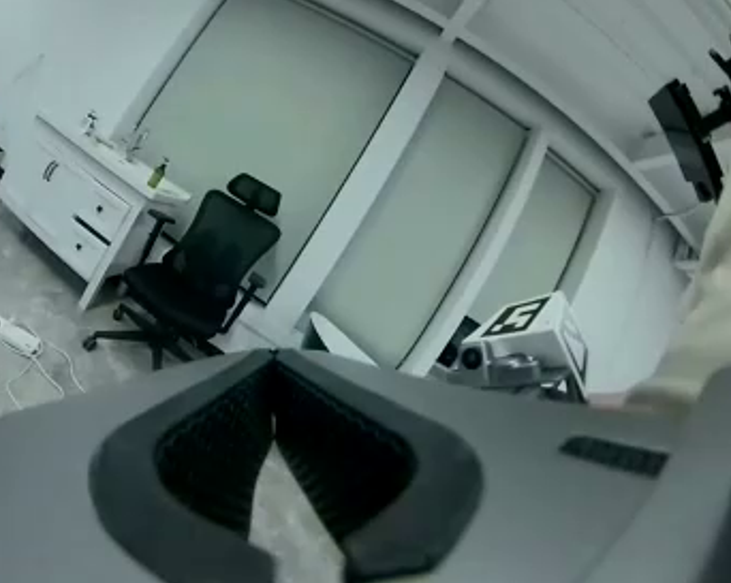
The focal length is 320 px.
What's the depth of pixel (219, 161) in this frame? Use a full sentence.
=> Looking through the camera, pixel (219, 161) is about 1.85 m away.
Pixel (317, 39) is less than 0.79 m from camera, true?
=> No
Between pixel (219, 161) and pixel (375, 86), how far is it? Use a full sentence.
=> The 3D distance between pixel (375, 86) and pixel (219, 161) comes to 1.21 m.
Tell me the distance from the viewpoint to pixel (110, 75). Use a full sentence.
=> Judging by eye, pixel (110, 75) is 1.41 m from the camera.
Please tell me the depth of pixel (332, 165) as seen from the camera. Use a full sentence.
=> Pixel (332, 165) lies at roughly 2.02 m from the camera.
